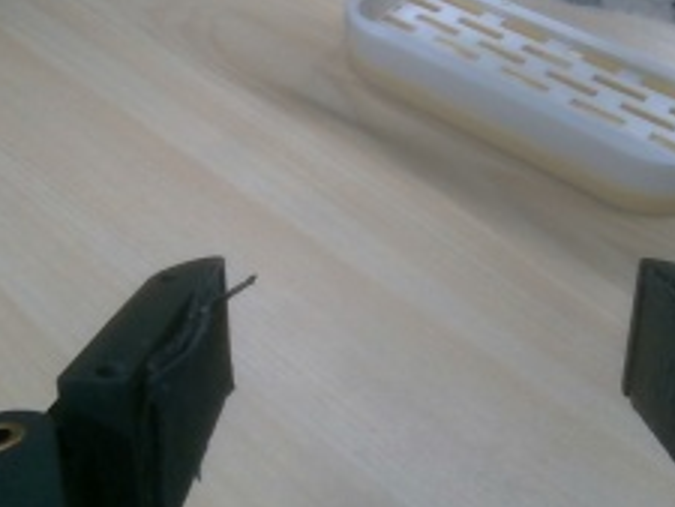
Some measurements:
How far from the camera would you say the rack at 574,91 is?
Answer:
24.6 centimeters
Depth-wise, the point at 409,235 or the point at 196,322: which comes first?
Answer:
The point at 196,322
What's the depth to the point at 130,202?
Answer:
24.2 centimeters
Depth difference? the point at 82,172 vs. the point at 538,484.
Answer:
8.0 centimeters
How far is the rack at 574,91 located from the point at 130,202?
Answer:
17.2 centimeters
